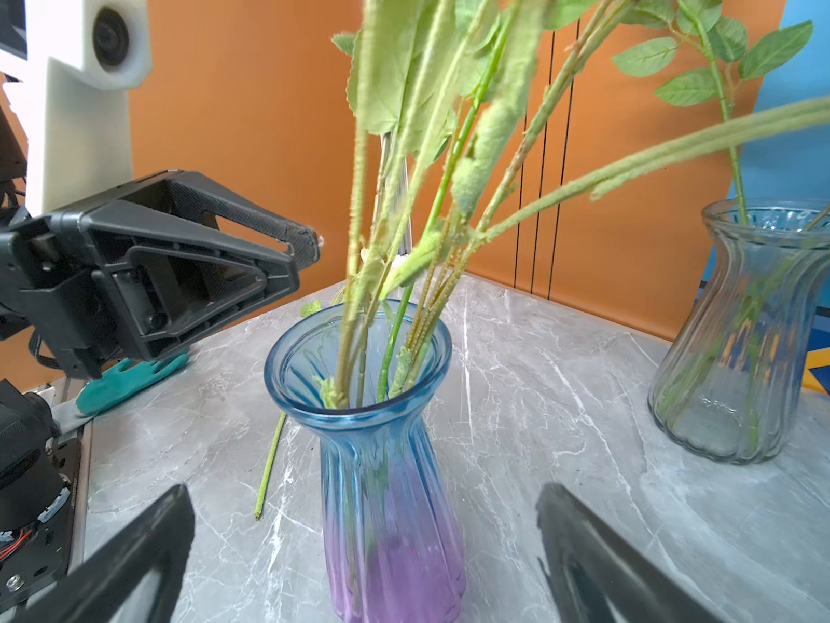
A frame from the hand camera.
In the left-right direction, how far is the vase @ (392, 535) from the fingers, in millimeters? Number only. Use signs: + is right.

14

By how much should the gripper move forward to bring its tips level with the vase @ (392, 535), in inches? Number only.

2.5

